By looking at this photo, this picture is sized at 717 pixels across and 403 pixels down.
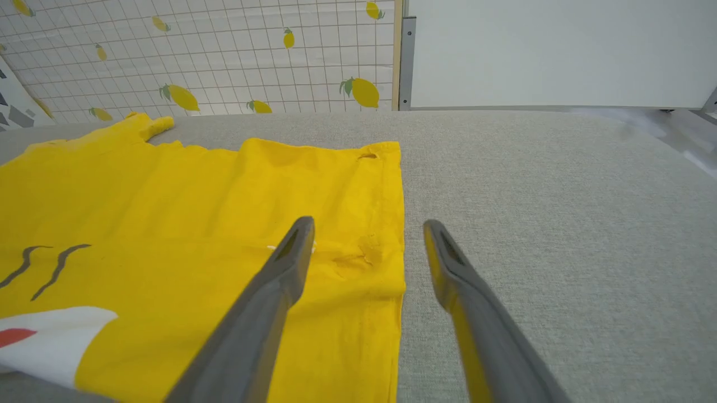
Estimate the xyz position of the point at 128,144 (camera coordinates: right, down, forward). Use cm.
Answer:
(-25.7, -6.4, 30.1)

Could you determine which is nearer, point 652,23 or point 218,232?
point 218,232

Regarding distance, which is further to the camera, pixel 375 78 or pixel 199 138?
pixel 375 78

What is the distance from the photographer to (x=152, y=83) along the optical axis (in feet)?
2.778

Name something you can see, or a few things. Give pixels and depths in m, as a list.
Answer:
- cloth (336, 240): 0.186 m
- white panel (560, 51): 0.871 m
- lemon-patterned wall (196, 55): 0.786 m

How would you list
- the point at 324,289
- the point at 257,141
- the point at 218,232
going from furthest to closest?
the point at 257,141 > the point at 218,232 > the point at 324,289

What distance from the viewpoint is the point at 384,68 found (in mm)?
781

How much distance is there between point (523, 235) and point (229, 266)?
19.8cm

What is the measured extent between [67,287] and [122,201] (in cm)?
8.2

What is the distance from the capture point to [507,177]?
0.241m

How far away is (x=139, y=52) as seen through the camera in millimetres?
785

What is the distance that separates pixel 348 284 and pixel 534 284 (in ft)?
0.368

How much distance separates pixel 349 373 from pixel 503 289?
3.98 inches

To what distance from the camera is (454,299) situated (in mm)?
77

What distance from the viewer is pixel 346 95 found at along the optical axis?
84.2 centimetres

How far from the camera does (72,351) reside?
0.116 m

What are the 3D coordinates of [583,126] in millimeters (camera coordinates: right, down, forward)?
(272, -91, 327)

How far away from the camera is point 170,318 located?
0.137m
